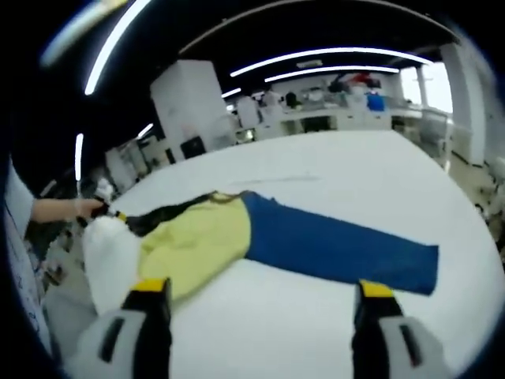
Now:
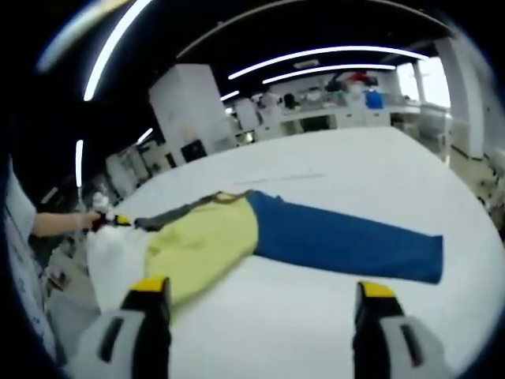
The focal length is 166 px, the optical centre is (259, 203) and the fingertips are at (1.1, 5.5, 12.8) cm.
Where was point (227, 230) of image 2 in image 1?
[221, 231]
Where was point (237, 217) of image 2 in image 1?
[231, 218]
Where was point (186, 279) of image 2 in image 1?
[180, 279]
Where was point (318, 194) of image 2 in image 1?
[313, 198]
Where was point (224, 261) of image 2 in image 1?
[216, 263]
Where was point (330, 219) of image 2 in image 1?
[324, 224]
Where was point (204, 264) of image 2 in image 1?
[197, 265]
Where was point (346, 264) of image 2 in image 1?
[338, 271]
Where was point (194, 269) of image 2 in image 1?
[187, 269]
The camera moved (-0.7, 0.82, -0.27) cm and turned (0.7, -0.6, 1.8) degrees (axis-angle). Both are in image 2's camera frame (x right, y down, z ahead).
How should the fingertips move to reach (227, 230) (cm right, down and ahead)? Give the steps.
Match in image 1: (221, 231)
Lens distortion: small
With the camera's turn undone = (221, 231) rotated by (-0.7, 0.6, -1.8) degrees = (224, 234)
Shift in y = 234 - 230 = 4 px, too small to triangulate
Depth ≈ 33.3 cm
Right of the camera ≈ -6.6 cm
Down from the camera ≈ 5.6 cm
Offset = (right, down, depth) - fingertips = (-6.6, 5.6, 33.3) - (1.1, 5.5, 12.8) = (-7.7, 0.1, 20.5) cm
Is that point where the fingertips would close? no
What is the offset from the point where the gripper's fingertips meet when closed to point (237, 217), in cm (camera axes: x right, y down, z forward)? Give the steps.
Match in image 1: (231, 218)
Lens distortion: small
With the camera's turn undone = (231, 218) rotated by (-0.7, 0.6, -1.8) degrees = (233, 221)
Shift in x = 233 - 237 = -4 px, too small to triangulate
Depth ≈ 36.5 cm
Right of the camera ≈ -5.1 cm
Down from the camera ≈ 3.1 cm
Offset = (right, down, depth) - fingertips = (-5.1, 3.1, 36.5) - (1.1, 5.5, 12.8) = (-6.2, -2.4, 23.7) cm
Is that point where the fingertips would close? no
